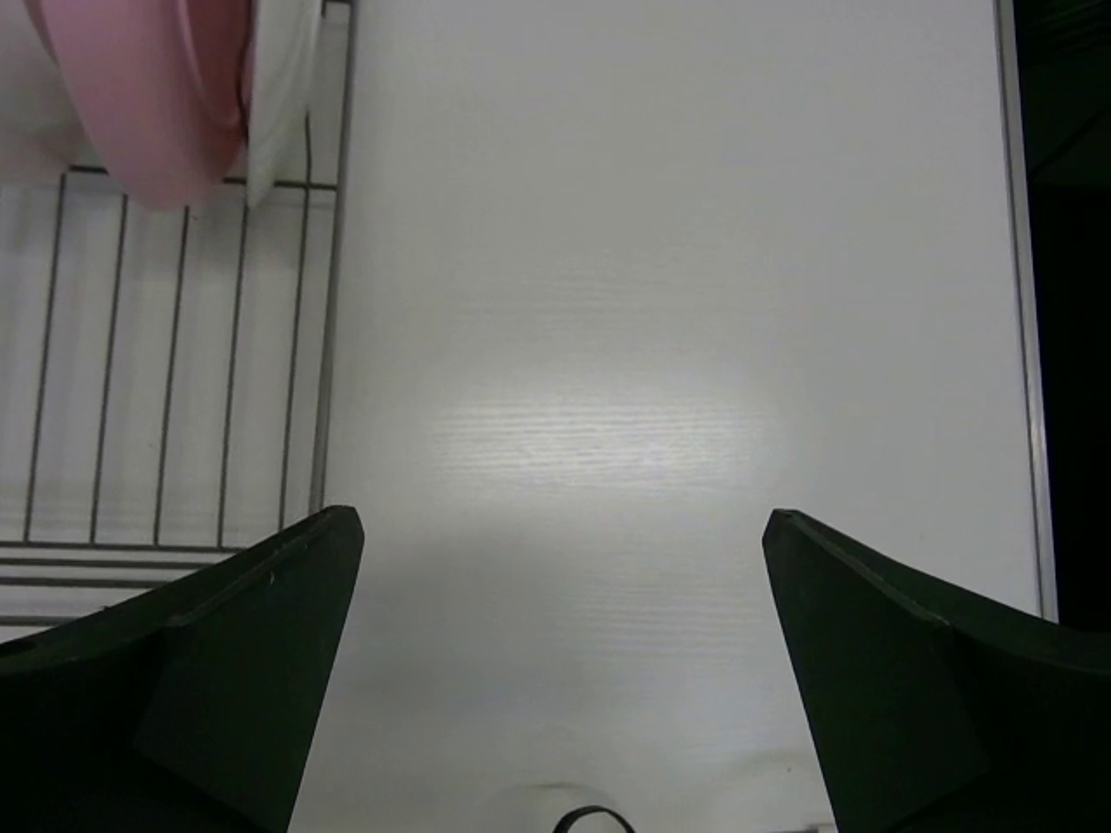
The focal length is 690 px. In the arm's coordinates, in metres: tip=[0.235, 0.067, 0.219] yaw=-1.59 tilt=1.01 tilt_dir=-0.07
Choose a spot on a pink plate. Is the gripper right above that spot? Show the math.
Pink plate: at (141, 89)
Going straight down, the gripper lands at: (528, 527)
Error right in the picture ≈ -0.135 m
Error up in the picture ≈ 0.148 m
Picture right, in the arm's axes = (cos(yaw), sin(yaw)) = (cos(-1.59), sin(-1.59)) = (-0.019, -1.000)
Picture up, in the arm's axes = (-sin(yaw), cos(yaw)) = (1.000, -0.019)
Move = error right × picture right + error up × picture up = -0.135 × (-0.019, -1.000) + 0.148 × (1.000, -0.019) = (0.151, 0.132) m
New position = tip + move = (0.235, 0.067) + (0.151, 0.132) = (0.386, 0.199) m
Distance to move = √(0.151² + 0.132²) = 0.201 m
Lined up (within 0.02 m)? 0.201 ≥ 0.02, so no
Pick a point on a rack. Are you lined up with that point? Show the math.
Rack: at (323, 313)
Going straight down, the gripper lands at: (528, 527)
Error right in the picture ≈ -0.111 m
Error up in the picture ≈ 0.117 m
Picture right, in the arm's axes = (cos(yaw), sin(yaw)) = (cos(-1.59), sin(-1.59)) = (-0.019, -1.000)
Picture up, in the arm's axes = (-sin(yaw), cos(yaw)) = (1.000, -0.019)
Move = error right × picture right + error up × picture up = -0.111 × (-0.019, -1.000) + 0.117 × (1.000, -0.019) = (0.119, 0.109) m
New position = tip + move = (0.235, 0.067) + (0.119, 0.109) = (0.354, 0.176) m
Distance to move = √(0.119² + 0.109²) = 0.161 m
Lined up (within 0.02 m)? 0.161 ≥ 0.02, so no
